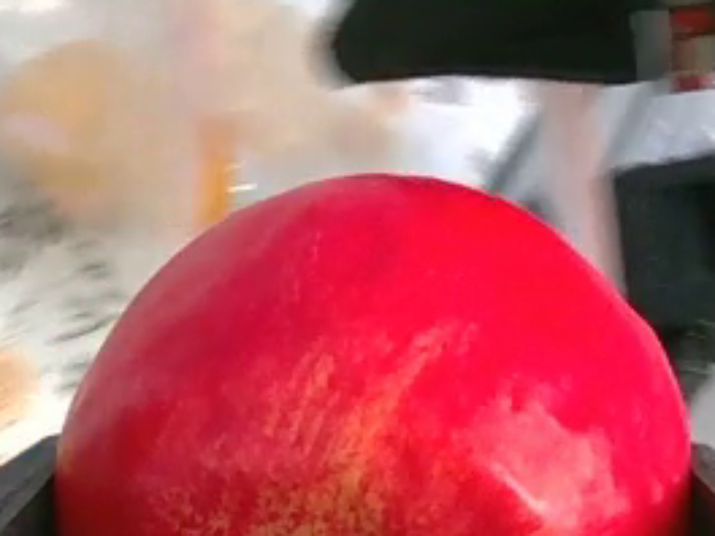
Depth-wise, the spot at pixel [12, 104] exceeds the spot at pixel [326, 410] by 353 mm.
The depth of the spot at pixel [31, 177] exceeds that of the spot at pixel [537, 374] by 340 mm.
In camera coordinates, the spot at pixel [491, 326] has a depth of 117 mm.
